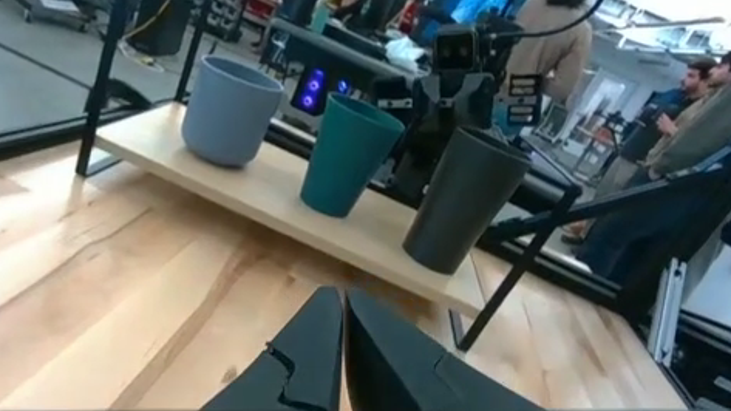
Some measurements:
- the dark green cup camera range: 19.5 inches
- the dark green cup span: 5.0 inches
- the dark green cup grip opening: 2.7 inches
